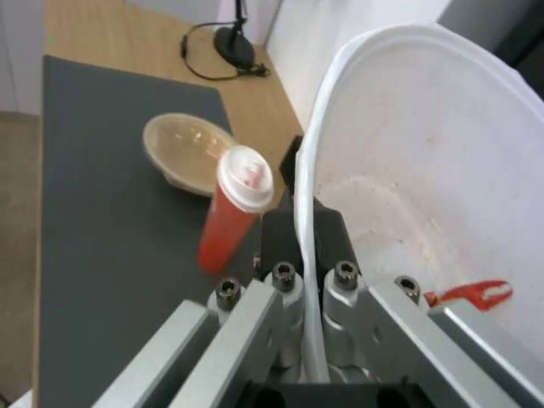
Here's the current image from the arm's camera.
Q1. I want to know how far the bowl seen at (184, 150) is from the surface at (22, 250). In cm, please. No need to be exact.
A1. It comes to 87 cm.

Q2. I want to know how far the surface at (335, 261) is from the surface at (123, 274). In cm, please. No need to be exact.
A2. It comes to 44 cm.

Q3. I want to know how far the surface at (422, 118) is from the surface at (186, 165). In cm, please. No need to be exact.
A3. It comes to 49 cm.

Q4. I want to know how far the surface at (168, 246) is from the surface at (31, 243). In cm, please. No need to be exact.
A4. It comes to 89 cm.

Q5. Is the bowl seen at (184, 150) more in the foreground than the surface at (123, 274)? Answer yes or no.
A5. No.

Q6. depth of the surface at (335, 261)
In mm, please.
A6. About 99 mm.

